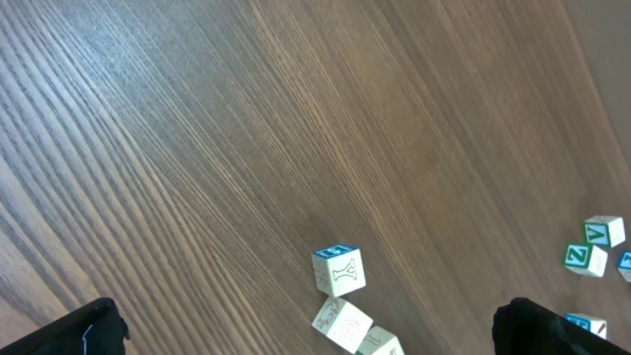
Which is further into the scene, point column 255, row 205 or point column 380, row 25?
a. point column 255, row 205
b. point column 380, row 25
b
Find the distance between point column 464, row 114 and the camera.
a. 27.8 centimetres
b. 57.5 centimetres
c. 19.3 centimetres
d. 40.0 centimetres
d
Point column 620, row 317 and point column 156, row 122: which of them is farther from the lens?
a. point column 620, row 317
b. point column 156, row 122
a
Tell me if point column 57, row 75 is nearer to the camera than 10 centimetres.
a. Yes
b. No
b
the depth at point column 579, row 3?
a. 21.8 centimetres
b. 46.6 centimetres
b
